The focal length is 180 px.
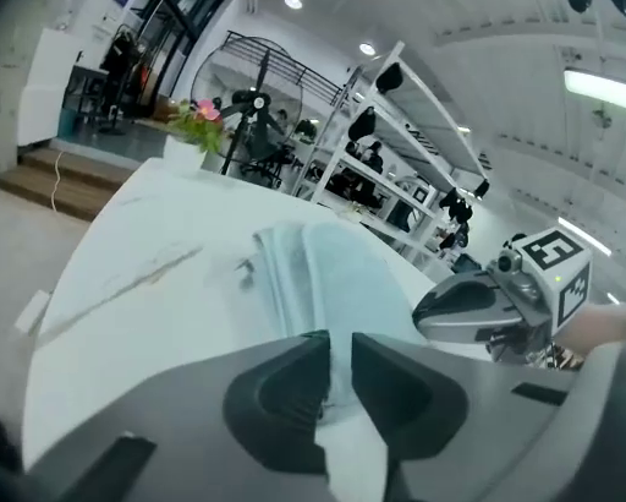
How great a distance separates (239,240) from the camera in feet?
0.793

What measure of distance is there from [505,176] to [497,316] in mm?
4760

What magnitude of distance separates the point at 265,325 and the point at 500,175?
4861 millimetres

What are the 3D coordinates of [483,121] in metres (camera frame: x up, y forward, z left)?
(1.991, 1.718, -2.529)

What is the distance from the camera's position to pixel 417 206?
5.346 ft

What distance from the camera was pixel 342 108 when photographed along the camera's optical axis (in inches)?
56.88

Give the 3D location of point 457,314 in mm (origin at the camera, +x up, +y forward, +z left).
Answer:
(-62, 138, -135)

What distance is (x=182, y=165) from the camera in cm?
30.7

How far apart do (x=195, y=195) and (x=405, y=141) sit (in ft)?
5.553

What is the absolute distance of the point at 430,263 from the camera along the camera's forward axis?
1.524 meters

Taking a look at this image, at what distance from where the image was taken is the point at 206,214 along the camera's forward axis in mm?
255

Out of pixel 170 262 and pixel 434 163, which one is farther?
pixel 434 163

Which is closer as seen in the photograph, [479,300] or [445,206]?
[479,300]

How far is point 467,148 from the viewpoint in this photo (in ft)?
4.508

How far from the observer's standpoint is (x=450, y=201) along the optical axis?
163.0 centimetres

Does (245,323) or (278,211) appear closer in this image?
(245,323)

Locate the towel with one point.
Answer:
(341, 274)

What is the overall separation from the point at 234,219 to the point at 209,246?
94 mm
